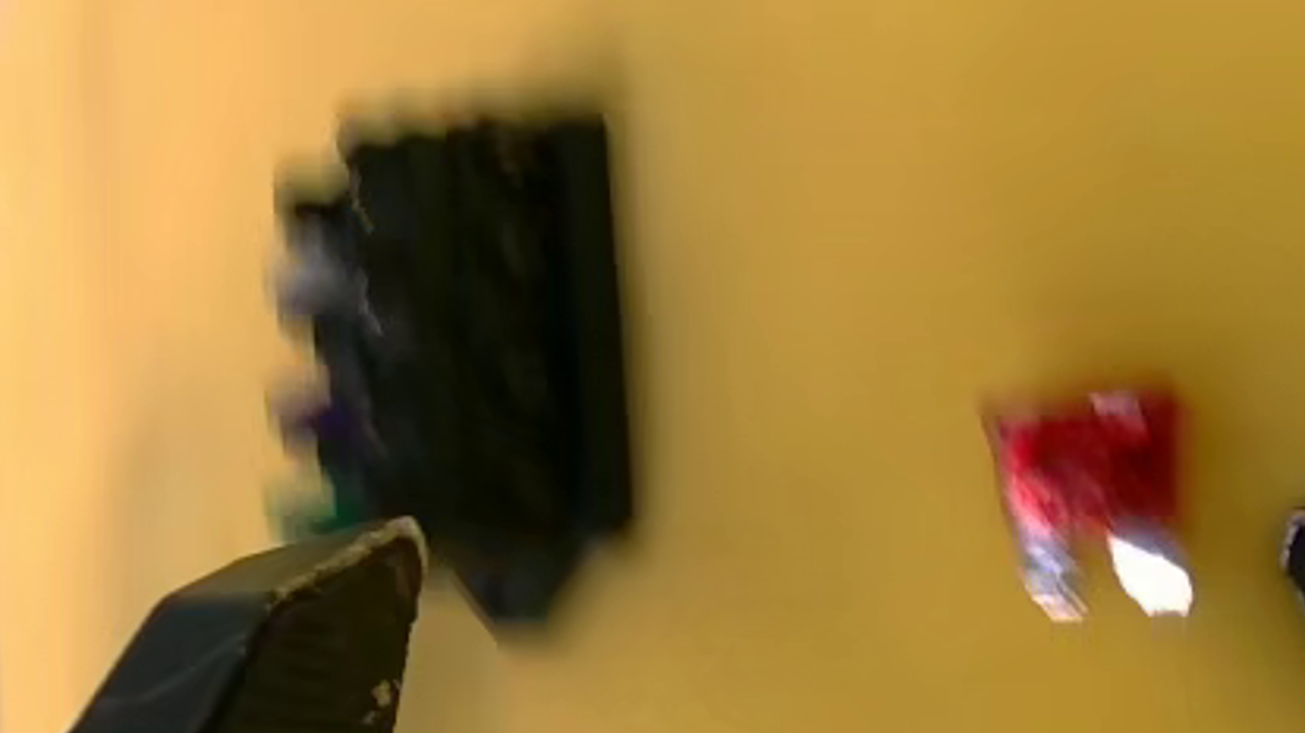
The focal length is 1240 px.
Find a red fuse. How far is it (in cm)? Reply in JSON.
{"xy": [1086, 467], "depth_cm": 10.4}
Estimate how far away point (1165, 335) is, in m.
0.102
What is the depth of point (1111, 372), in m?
0.105
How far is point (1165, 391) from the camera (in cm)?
10.2
